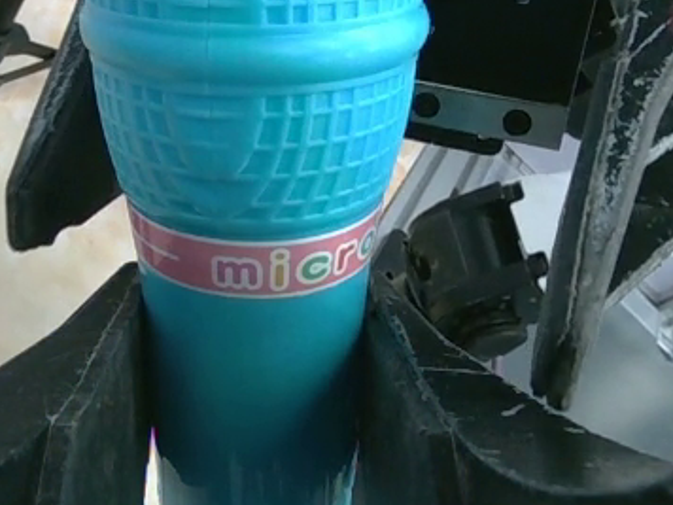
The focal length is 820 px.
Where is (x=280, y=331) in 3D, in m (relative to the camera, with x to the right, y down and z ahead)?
(-0.008, 0.010, 0.111)

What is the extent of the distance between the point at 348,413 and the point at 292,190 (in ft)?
0.143

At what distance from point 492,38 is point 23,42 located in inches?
13.71

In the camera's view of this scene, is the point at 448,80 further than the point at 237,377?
Yes

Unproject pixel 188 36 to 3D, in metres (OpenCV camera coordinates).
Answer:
(-0.017, -0.024, 0.088)

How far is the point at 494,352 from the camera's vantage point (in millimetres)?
496

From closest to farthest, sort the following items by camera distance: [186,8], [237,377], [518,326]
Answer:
[186,8] < [237,377] < [518,326]

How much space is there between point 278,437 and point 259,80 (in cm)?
5.5

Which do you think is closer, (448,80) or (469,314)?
(448,80)

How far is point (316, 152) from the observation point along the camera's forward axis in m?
0.098

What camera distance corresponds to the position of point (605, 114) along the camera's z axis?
0.119 m

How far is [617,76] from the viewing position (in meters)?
0.121

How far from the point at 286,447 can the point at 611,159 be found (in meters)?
0.061

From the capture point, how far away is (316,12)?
3.50 inches

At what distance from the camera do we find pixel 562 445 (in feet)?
0.253

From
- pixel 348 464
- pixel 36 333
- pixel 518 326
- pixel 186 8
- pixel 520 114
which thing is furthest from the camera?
pixel 518 326

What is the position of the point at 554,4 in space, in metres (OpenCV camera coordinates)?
(0.043, -0.049, 0.163)

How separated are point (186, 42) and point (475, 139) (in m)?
0.112

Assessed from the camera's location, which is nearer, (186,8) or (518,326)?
(186,8)

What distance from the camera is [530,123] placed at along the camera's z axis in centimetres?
17.7

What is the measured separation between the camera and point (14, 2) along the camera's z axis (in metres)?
0.397

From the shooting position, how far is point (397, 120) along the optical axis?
10.5 cm

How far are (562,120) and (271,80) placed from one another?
0.329ft
